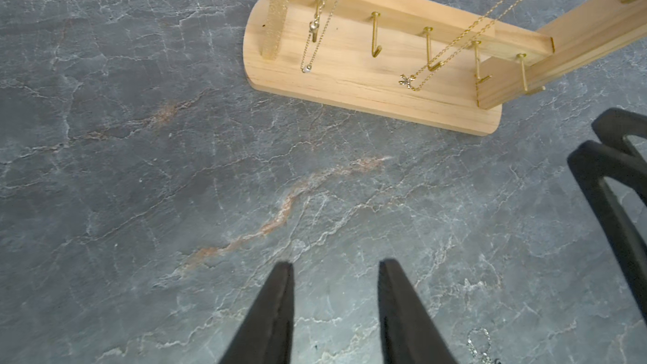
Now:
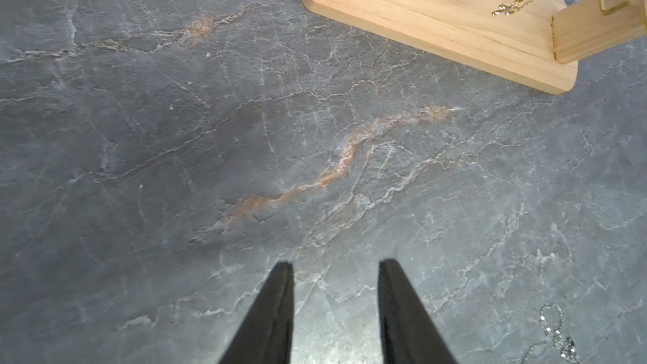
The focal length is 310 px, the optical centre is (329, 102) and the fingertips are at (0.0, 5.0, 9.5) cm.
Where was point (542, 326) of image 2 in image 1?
[469, 349]
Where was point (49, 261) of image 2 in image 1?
[46, 308]
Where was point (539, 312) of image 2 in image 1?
[466, 336]
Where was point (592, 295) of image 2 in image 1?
[522, 318]
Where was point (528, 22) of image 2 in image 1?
[451, 75]
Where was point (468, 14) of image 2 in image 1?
[393, 76]
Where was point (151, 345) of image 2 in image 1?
out of view
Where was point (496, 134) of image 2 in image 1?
[424, 177]
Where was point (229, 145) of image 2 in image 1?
[186, 206]
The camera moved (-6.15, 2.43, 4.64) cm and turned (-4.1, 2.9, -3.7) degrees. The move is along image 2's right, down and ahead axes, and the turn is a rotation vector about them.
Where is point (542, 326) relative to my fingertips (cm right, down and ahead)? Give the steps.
Match in image 1: (469, 349)
Lens distortion: small
Without the rotation = (469, 349) rotated by (4.1, -2.9, 3.7) degrees = (430, 318)
Parallax in x = 430 − 542 = -112 px
Pixels from centre = 430 − 329 = 101 px
Depth = (focal length × move right − pixels from centre × move ahead) ÷ parallax = (310 × (-6.15) − 101 × 4.64) ÷ (-112) = (-1906.5 − 468.64) ÷ (-112) = -2375.14 ÷ (-112) = 21.2 cm
Right of the camera ≈ 14.5 cm
Down from the camera ≈ 14.4 cm
Offset = (right, down, depth) − fingertips = (14.5, 14.4, 21.2) − (0.0, 5.0, 9.5) = (14.5, 9.4, 11.7) cm
Between the fingers? no
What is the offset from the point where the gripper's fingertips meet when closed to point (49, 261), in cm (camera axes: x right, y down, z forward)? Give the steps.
Match in image 1: (46, 308)
Lens distortion: small
Without the rotation = (46, 308) rotated by (4.1, -2.9, 3.7) degrees = (17, 268)
Parallax in x = 17 − 49 = -32 px
Pixels from centre = 17 − 329 = -312 px
Depth = (focal length × move right − pixels from centre × move ahead) ÷ parallax = (310 × (-6.15) − (-312) × 4.64) ÷ (-32) = (-1906.5 − (-1447.68)) ÷ (-32) = -458.82 ÷ (-32) = 14.3 cm
Right of the camera ≈ -13.0 cm
Down from the camera ≈ 6.9 cm
Offset = (right, down, depth) − fingertips = (-13.0, 6.9, 14.3) − (0.0, 5.0, 9.5) = (-13.0, 1.9, 4.8) cm
Between the fingers? no
